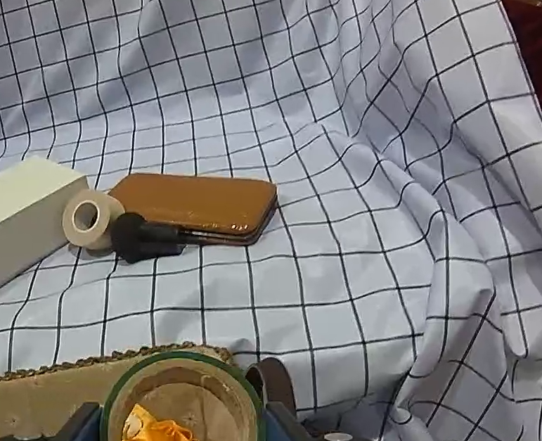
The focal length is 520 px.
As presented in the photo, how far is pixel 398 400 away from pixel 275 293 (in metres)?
0.108

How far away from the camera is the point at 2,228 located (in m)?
0.363

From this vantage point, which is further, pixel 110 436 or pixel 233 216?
pixel 233 216

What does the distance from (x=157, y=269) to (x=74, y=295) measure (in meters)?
0.062

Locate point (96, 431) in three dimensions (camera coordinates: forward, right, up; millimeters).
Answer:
(113, -41, -50)

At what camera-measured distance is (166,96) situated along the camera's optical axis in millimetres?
590

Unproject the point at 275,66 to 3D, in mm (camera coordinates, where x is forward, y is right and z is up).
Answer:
(571, 9, 172)

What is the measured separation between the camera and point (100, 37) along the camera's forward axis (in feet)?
1.847

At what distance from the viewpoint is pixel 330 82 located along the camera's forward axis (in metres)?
0.555

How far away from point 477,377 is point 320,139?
0.257 metres

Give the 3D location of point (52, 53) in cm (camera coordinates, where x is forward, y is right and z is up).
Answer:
(56.0, -24.9, 20.3)

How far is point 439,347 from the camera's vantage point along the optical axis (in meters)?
0.313

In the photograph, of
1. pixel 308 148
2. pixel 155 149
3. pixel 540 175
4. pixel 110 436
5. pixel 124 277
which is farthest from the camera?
pixel 155 149

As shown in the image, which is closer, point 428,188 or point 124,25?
point 428,188

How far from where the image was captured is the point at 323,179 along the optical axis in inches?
18.08

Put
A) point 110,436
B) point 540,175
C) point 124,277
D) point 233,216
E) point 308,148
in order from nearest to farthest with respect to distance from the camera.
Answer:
point 110,436 → point 540,175 → point 124,277 → point 233,216 → point 308,148

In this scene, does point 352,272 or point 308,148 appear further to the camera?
point 308,148

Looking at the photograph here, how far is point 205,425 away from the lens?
27.4 cm

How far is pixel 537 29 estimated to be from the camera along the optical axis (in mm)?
307

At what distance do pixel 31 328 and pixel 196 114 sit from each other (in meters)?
0.339

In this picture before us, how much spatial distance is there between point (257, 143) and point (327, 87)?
0.334 ft

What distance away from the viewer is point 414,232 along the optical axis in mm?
381

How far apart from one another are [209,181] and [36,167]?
0.156 m
